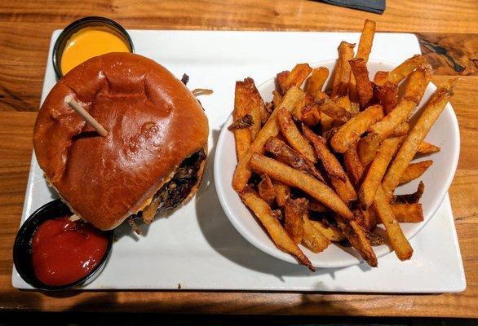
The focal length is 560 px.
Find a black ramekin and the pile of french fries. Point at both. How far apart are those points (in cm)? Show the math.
Black ramekin: pixel (27, 248), depth ~ 37.6 cm
Pile of french fries: pixel (337, 152), depth ~ 33.6 cm
Difference across the image ~ 21.2 cm
Depth difference = 37.6 - 33.6 = 4.0 cm
Straight-line distance = sqrt(difference across the image**2 + depth difference**2) = sqrt(21.2**2 + 4.0**2) = 21.6 cm
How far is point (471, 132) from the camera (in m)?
0.437
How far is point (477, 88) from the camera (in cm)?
45.2
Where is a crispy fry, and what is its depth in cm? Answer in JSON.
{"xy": [417, 136], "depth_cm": 33.5}
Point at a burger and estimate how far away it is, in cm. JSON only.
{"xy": [130, 144], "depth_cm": 34.6}
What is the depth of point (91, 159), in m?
0.345
